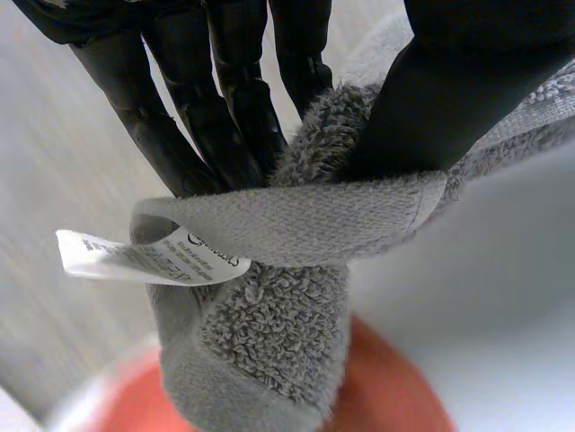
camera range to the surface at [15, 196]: 44.1 cm
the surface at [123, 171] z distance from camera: 48.2 cm
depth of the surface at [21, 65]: 42.6 cm
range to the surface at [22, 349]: 46.6 cm
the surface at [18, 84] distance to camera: 42.7 cm
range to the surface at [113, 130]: 47.1 cm
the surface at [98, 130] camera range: 46.4 cm
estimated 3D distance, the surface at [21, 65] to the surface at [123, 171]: 16.7 cm
